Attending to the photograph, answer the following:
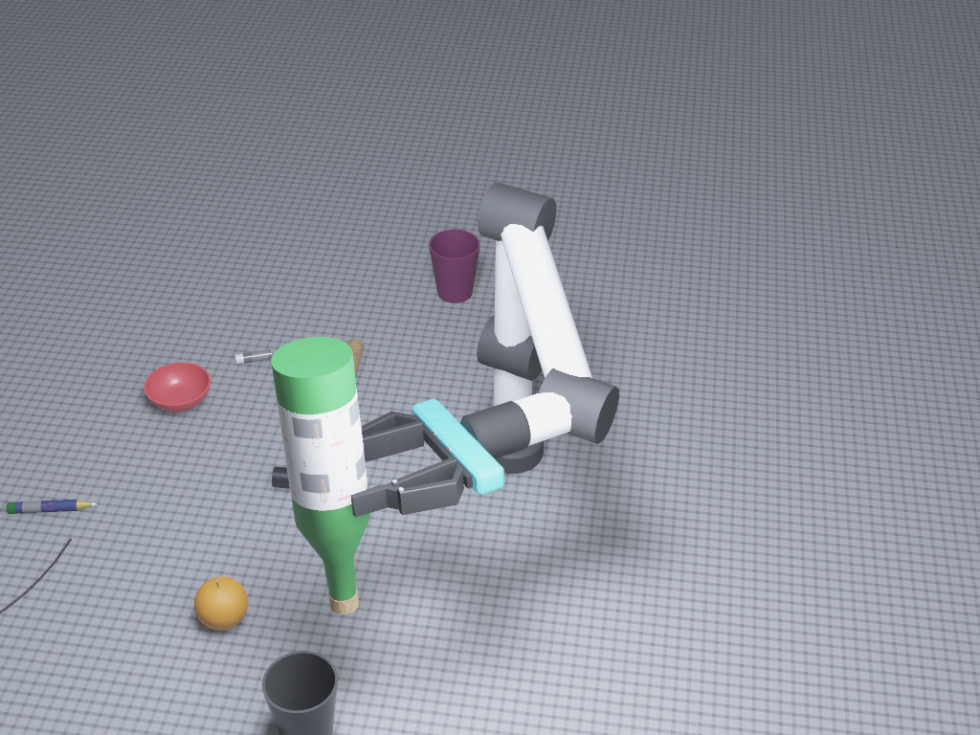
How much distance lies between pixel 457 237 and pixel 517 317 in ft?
1.46

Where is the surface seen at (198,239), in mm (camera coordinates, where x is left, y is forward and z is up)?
(461, 2224, 202)

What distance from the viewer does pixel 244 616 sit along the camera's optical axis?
165.1 centimetres

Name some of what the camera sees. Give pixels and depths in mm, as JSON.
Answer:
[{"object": "cup", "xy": [301, 691], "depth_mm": 1525}]

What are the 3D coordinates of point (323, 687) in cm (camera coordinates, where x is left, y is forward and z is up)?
(17.9, 151.3, -34.4)

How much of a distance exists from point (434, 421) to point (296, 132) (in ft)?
3.76

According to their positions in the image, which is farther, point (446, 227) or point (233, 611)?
point (446, 227)

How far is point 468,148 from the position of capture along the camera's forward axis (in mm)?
2432

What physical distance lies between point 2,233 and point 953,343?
1470 mm

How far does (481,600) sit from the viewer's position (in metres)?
1.67

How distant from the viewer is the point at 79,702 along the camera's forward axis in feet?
5.11

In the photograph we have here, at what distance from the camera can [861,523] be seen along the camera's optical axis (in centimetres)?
177.0

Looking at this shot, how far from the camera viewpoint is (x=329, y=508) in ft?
4.46

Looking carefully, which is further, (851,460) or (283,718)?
(851,460)

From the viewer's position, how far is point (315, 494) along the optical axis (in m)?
1.35

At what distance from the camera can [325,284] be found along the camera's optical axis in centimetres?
213.7

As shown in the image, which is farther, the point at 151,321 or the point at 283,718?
the point at 151,321

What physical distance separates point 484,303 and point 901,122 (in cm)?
90.8
